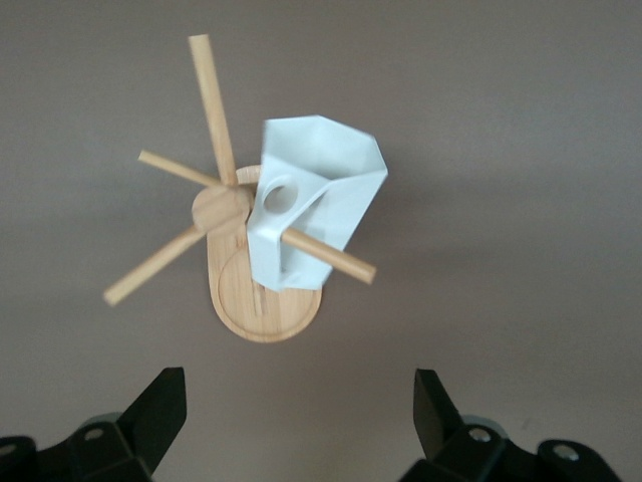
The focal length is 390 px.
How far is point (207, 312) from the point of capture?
1.608ft

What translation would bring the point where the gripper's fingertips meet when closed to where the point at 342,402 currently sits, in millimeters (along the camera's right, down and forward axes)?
(35, 151, 364)

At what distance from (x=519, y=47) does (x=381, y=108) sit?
0.185m

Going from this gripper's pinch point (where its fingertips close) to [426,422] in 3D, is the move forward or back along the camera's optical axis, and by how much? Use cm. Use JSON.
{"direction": "back", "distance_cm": 3.2}

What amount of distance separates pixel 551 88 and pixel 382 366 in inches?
16.34

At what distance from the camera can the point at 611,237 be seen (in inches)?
20.60

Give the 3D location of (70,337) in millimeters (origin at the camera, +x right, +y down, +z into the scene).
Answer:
(-315, 115, 480)

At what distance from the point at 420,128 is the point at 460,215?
0.122 meters

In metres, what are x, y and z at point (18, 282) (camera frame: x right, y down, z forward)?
(-0.367, 0.045, 0.462)

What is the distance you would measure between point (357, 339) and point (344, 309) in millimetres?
46

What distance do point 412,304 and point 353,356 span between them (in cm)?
10.5

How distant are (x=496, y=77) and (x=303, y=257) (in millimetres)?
369

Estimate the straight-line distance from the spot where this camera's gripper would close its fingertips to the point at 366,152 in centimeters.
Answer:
13.4

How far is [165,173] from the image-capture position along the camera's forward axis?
0.457 meters

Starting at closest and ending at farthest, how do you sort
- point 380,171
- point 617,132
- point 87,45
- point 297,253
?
1. point 380,171
2. point 297,253
3. point 87,45
4. point 617,132

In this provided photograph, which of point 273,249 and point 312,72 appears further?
point 312,72

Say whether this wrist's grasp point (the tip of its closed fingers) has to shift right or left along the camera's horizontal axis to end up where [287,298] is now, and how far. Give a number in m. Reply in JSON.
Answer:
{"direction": "left", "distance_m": 0.036}

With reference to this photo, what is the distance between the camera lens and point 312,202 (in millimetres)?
209

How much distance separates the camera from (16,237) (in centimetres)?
45.3

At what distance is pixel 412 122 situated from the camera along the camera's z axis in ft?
1.555

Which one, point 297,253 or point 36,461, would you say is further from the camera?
point 297,253

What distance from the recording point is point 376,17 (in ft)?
1.476

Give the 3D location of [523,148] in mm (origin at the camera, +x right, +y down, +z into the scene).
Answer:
(253, -124, 492)

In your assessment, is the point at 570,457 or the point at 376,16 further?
the point at 376,16

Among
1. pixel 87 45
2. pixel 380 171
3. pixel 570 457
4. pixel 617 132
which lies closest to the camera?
pixel 570 457

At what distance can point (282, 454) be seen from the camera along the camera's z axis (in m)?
0.533

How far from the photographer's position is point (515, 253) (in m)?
0.515
